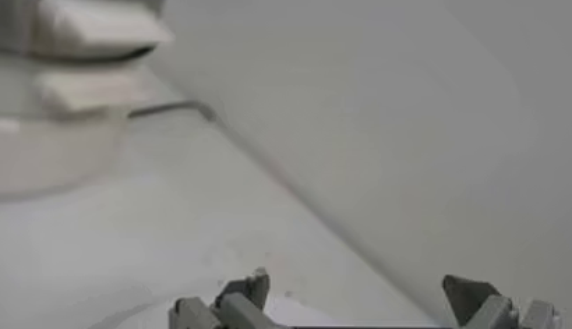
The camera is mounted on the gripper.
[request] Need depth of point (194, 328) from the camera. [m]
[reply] 0.156
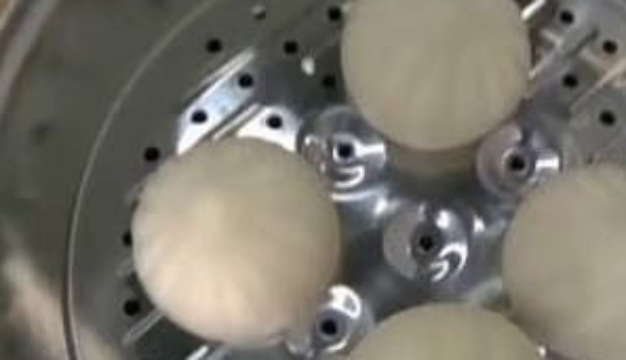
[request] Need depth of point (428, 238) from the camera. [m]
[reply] 0.277
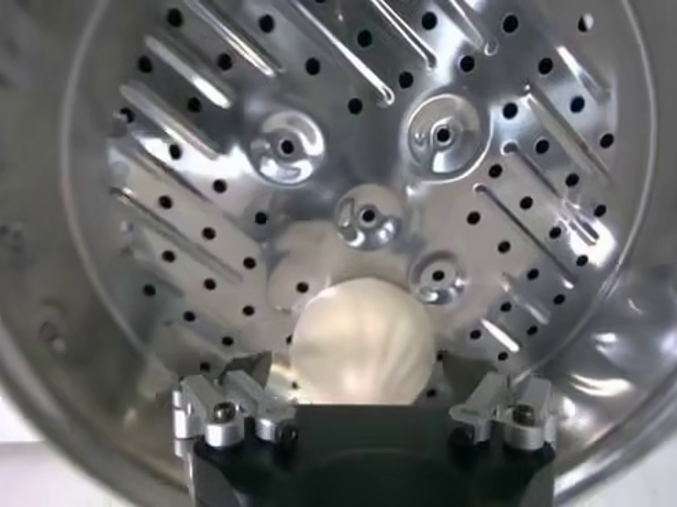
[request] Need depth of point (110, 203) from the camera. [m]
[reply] 0.213
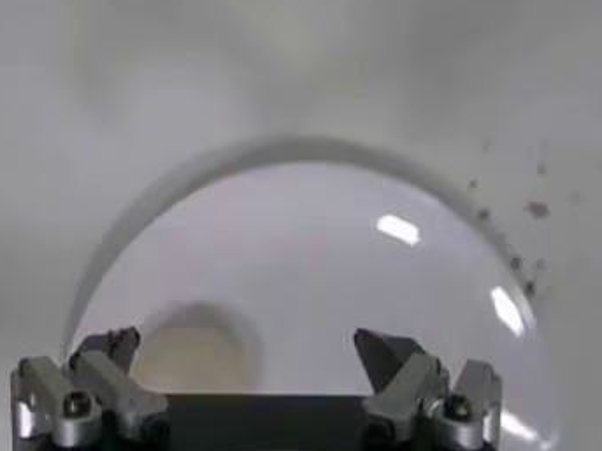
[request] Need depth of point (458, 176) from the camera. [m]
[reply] 0.428
